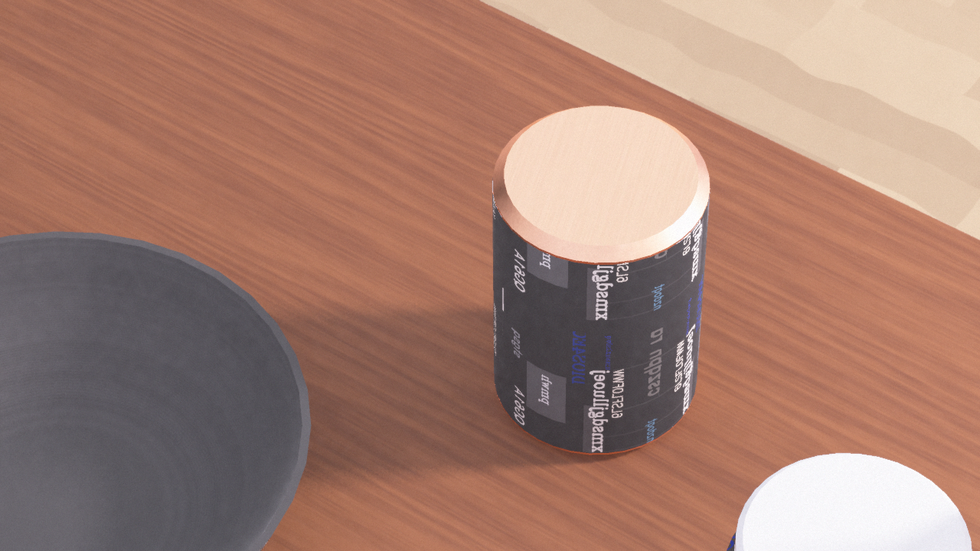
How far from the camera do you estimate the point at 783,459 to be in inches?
41.80

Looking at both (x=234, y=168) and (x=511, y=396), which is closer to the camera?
(x=511, y=396)

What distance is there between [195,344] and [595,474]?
151 mm

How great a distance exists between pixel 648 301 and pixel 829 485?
131mm

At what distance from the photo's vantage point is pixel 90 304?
1.077 metres

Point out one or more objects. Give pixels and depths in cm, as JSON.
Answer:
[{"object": "can", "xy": [598, 278], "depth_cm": 98.8}]

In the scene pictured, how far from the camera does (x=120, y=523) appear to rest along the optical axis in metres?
1.039

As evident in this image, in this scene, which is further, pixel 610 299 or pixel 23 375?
pixel 23 375

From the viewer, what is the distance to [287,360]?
3.382 feet

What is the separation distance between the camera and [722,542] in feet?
3.403

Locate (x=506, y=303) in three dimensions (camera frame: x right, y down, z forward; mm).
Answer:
(6, 10, 1027)

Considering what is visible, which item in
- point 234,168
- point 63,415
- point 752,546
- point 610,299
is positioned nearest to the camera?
point 752,546

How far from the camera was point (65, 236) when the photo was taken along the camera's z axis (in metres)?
1.070

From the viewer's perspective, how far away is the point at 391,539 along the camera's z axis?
1.039 metres

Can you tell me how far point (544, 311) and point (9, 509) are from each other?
0.203 m

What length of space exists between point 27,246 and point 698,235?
24.7cm

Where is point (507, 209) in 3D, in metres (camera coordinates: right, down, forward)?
(0.006, -0.022, 0.997)

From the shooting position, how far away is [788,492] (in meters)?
0.892
